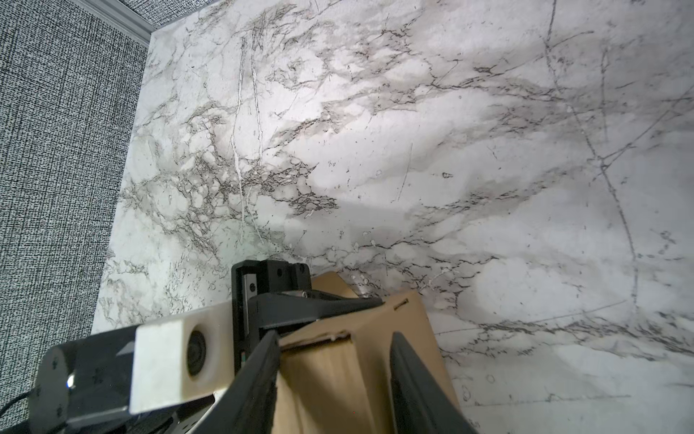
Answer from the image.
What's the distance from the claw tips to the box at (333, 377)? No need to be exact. 1 centimeter
